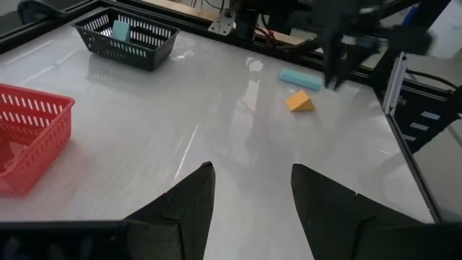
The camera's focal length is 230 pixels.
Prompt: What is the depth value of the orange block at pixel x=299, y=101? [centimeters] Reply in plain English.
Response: The distance from the camera to the orange block at pixel x=299, y=101 is 44.4cm.

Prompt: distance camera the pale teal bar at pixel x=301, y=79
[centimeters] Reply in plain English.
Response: The pale teal bar at pixel x=301, y=79 sits 50.8cm from the camera.

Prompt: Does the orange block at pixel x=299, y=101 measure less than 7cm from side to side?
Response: Yes

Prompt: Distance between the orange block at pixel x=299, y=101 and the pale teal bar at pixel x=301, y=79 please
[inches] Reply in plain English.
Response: A string stretched from the orange block at pixel x=299, y=101 to the pale teal bar at pixel x=301, y=79 would measure 3.5in.

